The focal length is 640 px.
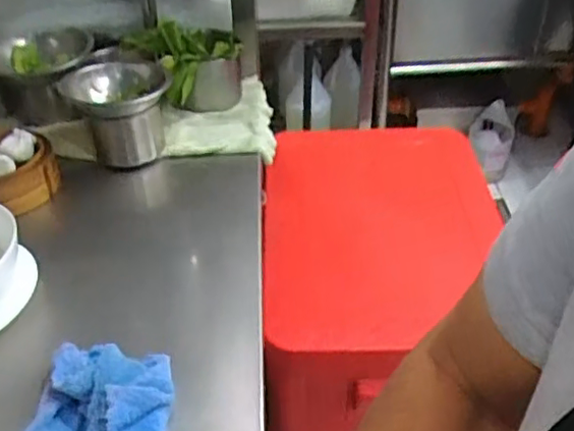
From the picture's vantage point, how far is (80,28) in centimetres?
113.7

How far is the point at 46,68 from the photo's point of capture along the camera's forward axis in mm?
1069

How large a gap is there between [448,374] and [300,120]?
2.65m

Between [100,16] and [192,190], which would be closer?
[192,190]

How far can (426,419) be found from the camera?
0.35 metres

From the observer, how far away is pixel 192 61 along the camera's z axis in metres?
1.03

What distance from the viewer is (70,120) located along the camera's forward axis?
3.504 ft

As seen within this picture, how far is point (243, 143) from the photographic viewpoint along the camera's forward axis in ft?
3.31

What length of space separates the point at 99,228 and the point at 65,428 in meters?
0.38

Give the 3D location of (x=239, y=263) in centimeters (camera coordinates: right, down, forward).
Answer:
(-7.0, 7.1, 95.5)

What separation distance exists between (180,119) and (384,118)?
1.49m

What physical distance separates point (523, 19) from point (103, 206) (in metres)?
1.70

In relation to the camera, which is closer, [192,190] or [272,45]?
[192,190]

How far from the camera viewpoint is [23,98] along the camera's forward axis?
1.05 m

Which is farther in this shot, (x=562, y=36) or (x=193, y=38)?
(x=562, y=36)

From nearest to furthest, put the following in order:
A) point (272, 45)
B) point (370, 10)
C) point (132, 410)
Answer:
point (132, 410) → point (370, 10) → point (272, 45)

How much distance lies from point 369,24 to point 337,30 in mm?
277

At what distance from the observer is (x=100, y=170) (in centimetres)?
96.5

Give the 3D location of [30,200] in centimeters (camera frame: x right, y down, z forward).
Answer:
(-35.5, -2.1, 88.2)

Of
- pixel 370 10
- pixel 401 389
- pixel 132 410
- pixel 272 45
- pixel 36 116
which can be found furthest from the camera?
pixel 272 45

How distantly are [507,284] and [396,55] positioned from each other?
2033mm

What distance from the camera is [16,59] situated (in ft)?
3.53

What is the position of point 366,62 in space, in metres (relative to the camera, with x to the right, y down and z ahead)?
(0.262, -0.502, 2.120)
